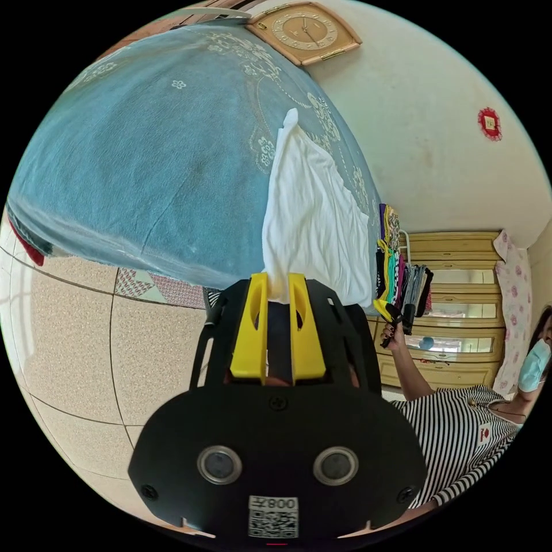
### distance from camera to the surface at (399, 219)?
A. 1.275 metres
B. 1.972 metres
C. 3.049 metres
B.

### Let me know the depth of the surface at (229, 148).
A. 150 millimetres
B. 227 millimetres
B.

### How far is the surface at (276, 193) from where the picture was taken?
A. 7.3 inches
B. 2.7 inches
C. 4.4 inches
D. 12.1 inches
D.

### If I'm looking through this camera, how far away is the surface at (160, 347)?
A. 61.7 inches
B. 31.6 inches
B.

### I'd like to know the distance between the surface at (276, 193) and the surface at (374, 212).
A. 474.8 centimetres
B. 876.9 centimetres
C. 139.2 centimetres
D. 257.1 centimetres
C.

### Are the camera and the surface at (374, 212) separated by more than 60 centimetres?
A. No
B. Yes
B.

